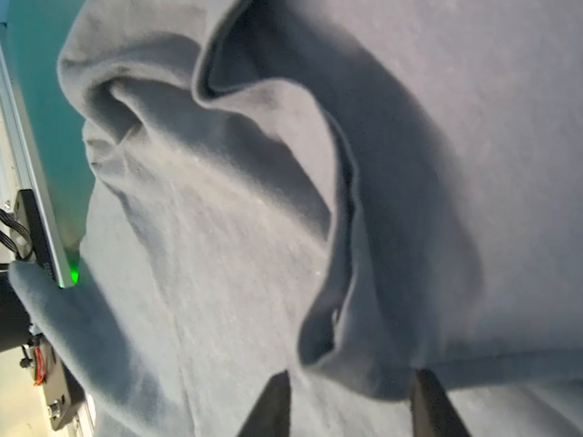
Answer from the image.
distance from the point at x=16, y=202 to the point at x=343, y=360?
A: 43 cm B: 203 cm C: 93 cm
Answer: A: 43 cm
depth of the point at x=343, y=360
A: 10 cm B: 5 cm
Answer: A: 10 cm
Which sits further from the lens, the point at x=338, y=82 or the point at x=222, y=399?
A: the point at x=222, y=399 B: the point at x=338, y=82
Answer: A: the point at x=222, y=399
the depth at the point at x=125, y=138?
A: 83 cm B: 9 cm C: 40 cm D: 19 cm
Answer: D: 19 cm
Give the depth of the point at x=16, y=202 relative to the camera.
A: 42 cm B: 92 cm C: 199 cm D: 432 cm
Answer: A: 42 cm
